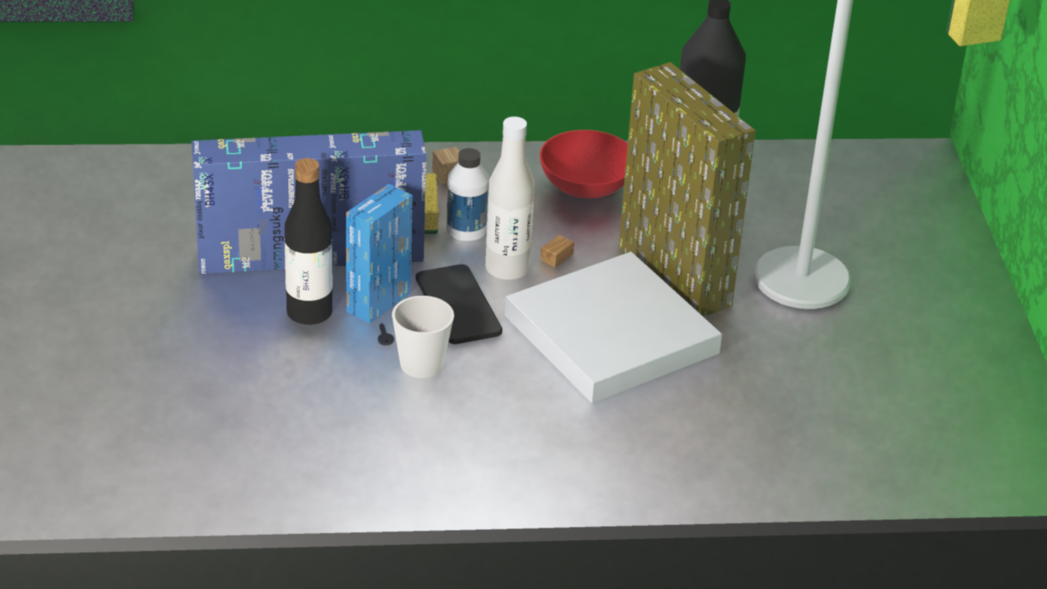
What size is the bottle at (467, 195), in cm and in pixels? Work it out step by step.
True size: about 13.2 cm
Opposite edges: (466, 240), (469, 148)
Size in pixels = sqrt((469 - 466)^2 + (240 - 148)^2) = 92 px
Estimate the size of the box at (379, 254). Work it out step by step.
True size: about 17.1 cm
Opposite edges: (379, 190), (379, 316)
Size in pixels = 316 - 190 = 126 px
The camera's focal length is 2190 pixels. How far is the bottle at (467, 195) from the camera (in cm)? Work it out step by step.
Depth = focal length * true size / size in pixels = 2190 * 13.2 / 92 = 314.2 cm
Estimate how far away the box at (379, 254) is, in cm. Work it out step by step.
Depth = focal length * true size / size in pixels = 2190 * 17.1 / 126 = 297.2 cm
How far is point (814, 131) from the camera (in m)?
4.584
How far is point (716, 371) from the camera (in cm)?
280.6
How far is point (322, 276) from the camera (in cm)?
280.6
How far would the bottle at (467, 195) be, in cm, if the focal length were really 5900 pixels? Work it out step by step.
Depth = focal length * true size / size in pixels = 5900 * 13.2 / 92 = 846.5 cm
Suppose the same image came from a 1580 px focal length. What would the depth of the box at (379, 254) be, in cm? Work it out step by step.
Depth = focal length * true size / size in pixels = 1580 * 17.1 / 126 = 214.4 cm
